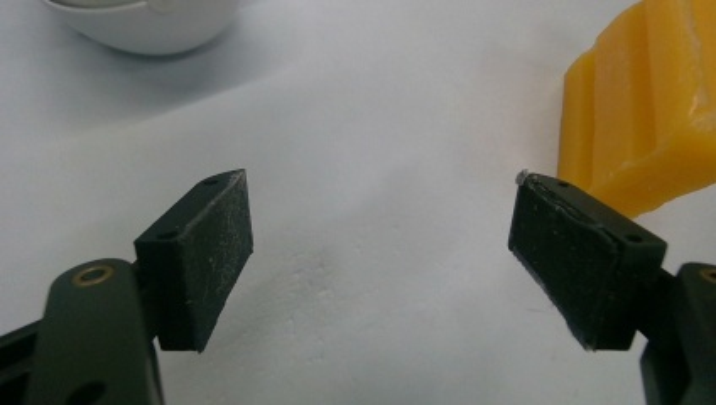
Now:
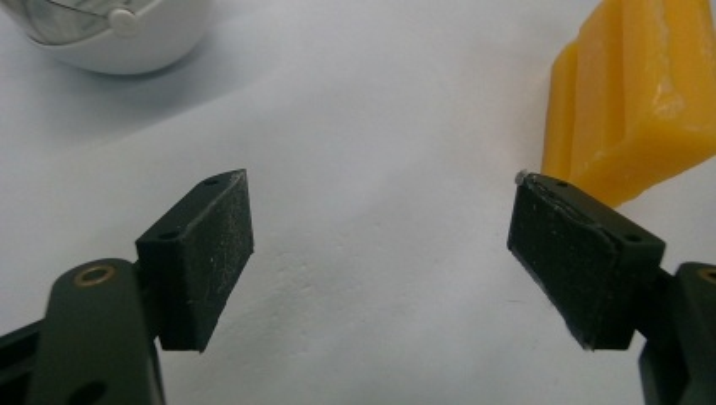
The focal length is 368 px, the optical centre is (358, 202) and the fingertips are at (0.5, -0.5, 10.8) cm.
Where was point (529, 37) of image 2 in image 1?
[543, 45]
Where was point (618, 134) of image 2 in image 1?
[648, 144]
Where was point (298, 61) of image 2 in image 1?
[317, 55]
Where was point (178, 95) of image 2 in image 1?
[196, 81]
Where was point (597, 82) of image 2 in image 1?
[621, 92]
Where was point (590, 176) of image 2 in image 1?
[614, 186]
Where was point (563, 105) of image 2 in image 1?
[580, 114]
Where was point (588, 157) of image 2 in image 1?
[613, 167]
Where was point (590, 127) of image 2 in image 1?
[613, 137]
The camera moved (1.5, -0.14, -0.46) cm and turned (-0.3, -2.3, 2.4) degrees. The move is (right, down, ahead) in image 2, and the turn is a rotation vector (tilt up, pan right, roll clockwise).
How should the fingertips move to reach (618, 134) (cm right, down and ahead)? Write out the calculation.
Match in image 1: (648, 144)
Lens distortion: small
Corrected for the turn = (648, 144) rotated by (0.3, 2.3, -2.4) degrees = (670, 127)
Shift in x = 670 - 618 = 52 px
Pixels from centre = 670 - 358 = 312 px
Depth = (focal length × move right - pixels from centre × move ahead) / shift = (368 × 1.5 - 312 × (-0.46)) / 52 = (552 - (-143.52)) / 52 = 695.52 / 52 = 13.4 cm
Right of the camera = (x - centre x) × depth / focal length = (618 - 358) × 13.4 / 368 = 9.5 cm
Down from the camera = (y - centre y) × depth / focal length = (134 - 202) × 13.4 / 368 = -2.5 cm
From the fingertips = (right, down, depth) - fingertips = (9.5, -2.5, 13.4) - (0.5, -0.5, 10.8) = (9.0, -2.0, 2.6) cm
Would the fingertips close on that exact spot? no
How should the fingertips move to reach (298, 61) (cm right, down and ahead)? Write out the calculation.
Match in image 1: (317, 55)
Lens distortion: small
Corrected for the turn = (317, 55) rotated by (0.3, 2.3, -2.4) degrees = (326, 55)
Shift in x = 326 - 298 = 28 px
Pixels from centre = 326 - 358 = -32 px
Depth = (focal length × move right - pixels from centre × move ahead) / shift = (368 × 1.5 - (-32) × (-0.46)) / 28 = (552 - 14.72) / 28 = 537.28 / 28 = 19.2 cm
Right of the camera = (x - centre x) × depth / focal length = (298 - 358) × 19.2 / 368 = -3.1 cm
Down from the camera = (y - centre y) × depth / focal length = (61 - 202) × 19.2 / 368 = -7.4 cm
From the fingertips = (right, down, depth) - fingertips = (-3.1, -7.4, 19.2) - (0.5, -0.5, 10.8) = (-3.6, -6.9, 8.4) cm
Would the fingertips close on that exact spot? no
